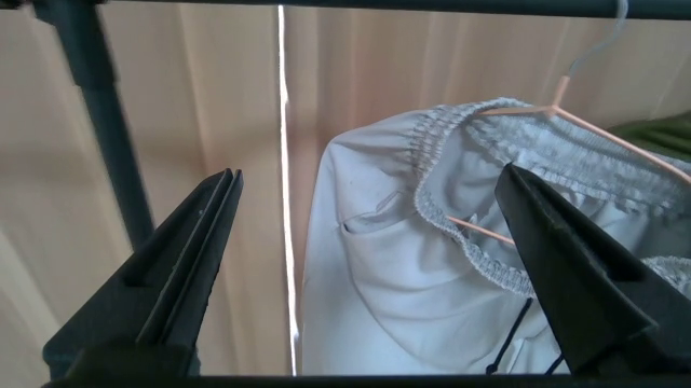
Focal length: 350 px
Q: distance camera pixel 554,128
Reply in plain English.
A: The estimated depth of pixel 554,128 from the camera is 27.5 cm.
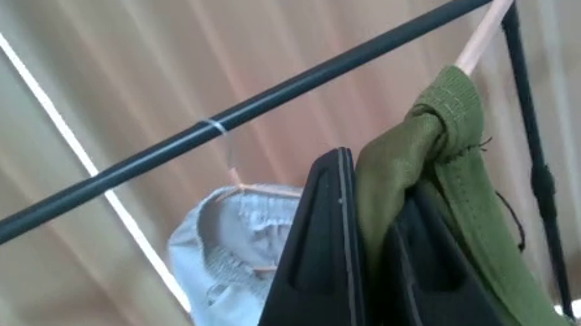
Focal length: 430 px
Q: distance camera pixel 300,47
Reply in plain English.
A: The estimated depth of pixel 300,47 from the camera is 64.2 cm.
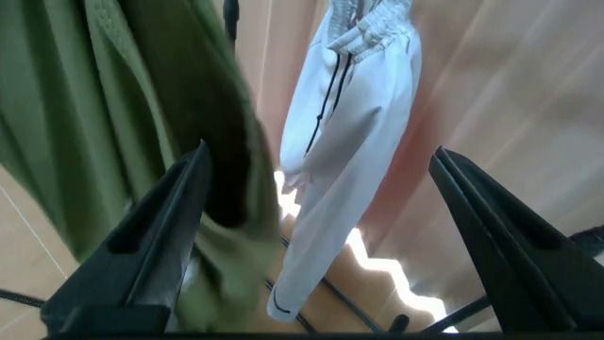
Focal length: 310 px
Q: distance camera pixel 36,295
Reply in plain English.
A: The estimated depth of pixel 36,295 from the camera is 94.8 cm.
